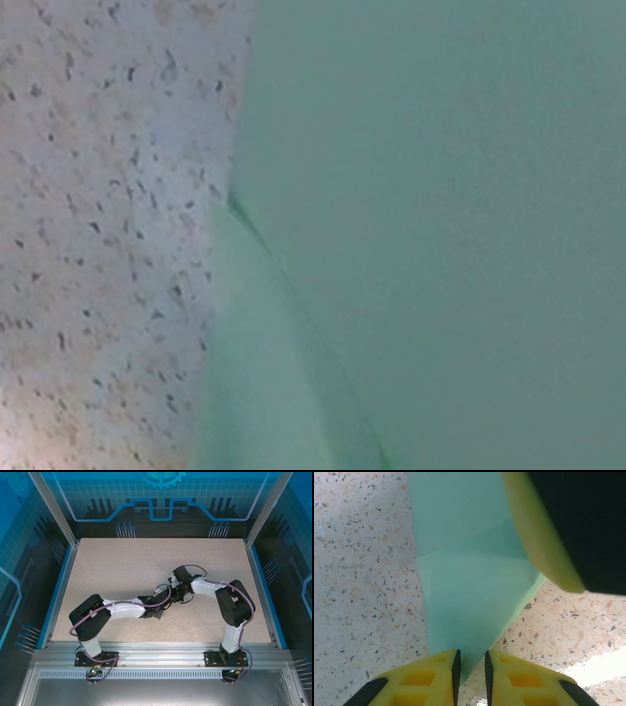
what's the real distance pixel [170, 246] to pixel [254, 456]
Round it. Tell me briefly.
The estimated distance from pixel [254, 456] to pixel [170, 246] is 4 centimeters.
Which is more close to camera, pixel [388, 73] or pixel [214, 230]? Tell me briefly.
Depth-wise, of pixel [388, 73] and pixel [214, 230], the nearer is pixel [388, 73].
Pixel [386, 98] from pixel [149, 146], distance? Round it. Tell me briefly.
The distance from pixel [386, 98] to pixel [149, 146] is 6 centimeters.
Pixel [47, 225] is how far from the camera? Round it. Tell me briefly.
The estimated depth of pixel [47, 225] from the camera is 18 centimeters.
